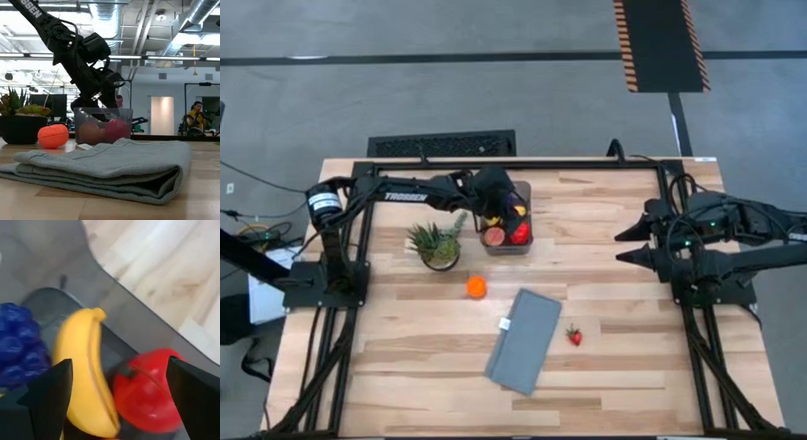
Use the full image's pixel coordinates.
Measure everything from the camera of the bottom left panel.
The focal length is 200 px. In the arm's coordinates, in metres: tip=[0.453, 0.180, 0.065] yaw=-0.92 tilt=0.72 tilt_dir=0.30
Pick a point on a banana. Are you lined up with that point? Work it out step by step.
Banana: pixel (83, 366)
Spot straight below the gripper: (103, 372)
Error right in the image ~ -0.015 m
Error up in the image ~ 0.003 m
Image right, in the arm's axes = (cos(yaw), sin(yaw)) = (cos(-0.92), sin(-0.92)) = (0.606, -0.796)
Image up, in the arm's axes = (-sin(yaw), cos(yaw)) = (0.796, 0.606)
Move = error right * image right + error up * image up = -0.015 * (0.606, -0.796) + 0.003 * (0.796, 0.606) = (-0.007, 0.014) m
New position = tip + move = (0.453, 0.180) + (-0.007, 0.014) = (0.446, 0.194) m
Distance to move = sqrt((-0.007)**2 + 0.014**2) = 0.016 m
Lined up (within 0.02 m)? 0.016 < 0.02, so yes
